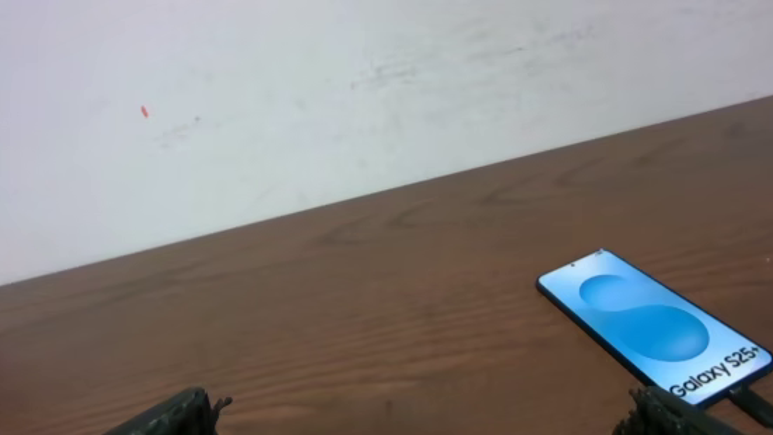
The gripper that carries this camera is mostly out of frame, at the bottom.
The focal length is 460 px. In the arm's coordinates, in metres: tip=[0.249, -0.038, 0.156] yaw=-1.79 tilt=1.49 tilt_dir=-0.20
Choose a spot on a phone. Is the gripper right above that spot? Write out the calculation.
Phone: pixel (685, 352)
Going straight down, the gripper lands: below the image
Error right in the image ≈ 0.147 m
Error up in the image ≈ 0.153 m
Image right, in the arm's axes = (cos(yaw), sin(yaw)) = (cos(-1.79), sin(-1.79)) = (-0.217, -0.976)
Image up, in the arm's axes = (-sin(yaw), cos(yaw)) = (0.976, -0.217)
Move = error right * image right + error up * image up = 0.147 * (-0.217, -0.976) + 0.153 * (0.976, -0.217) = (0.117, -0.177) m
New position = tip + move = (0.249, -0.038) + (0.117, -0.177) = (0.366, -0.215) m
Length of the move = sqrt(0.117^2 + (-0.177)^2) = 0.212 m
Lined up (within 0.02 m)? 0.212 >= 0.02, so no
